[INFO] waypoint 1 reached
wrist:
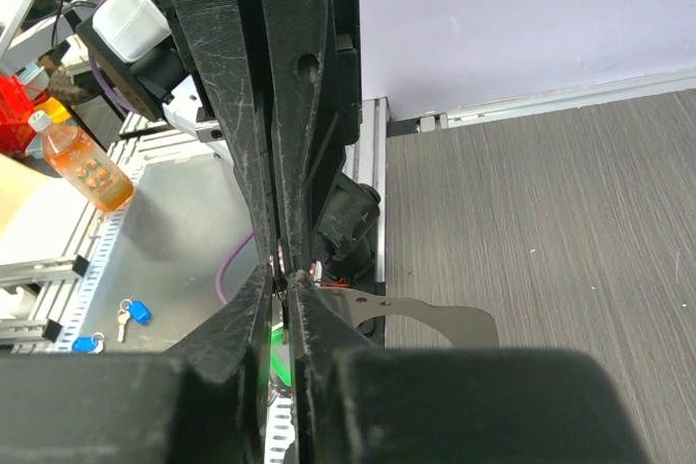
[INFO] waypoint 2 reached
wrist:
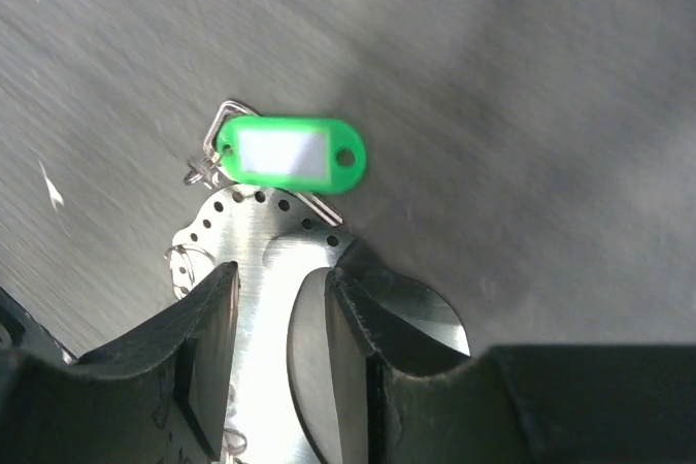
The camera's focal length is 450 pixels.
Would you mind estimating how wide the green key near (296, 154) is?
0.9 inches
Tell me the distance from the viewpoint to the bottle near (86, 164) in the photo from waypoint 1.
28.7 inches
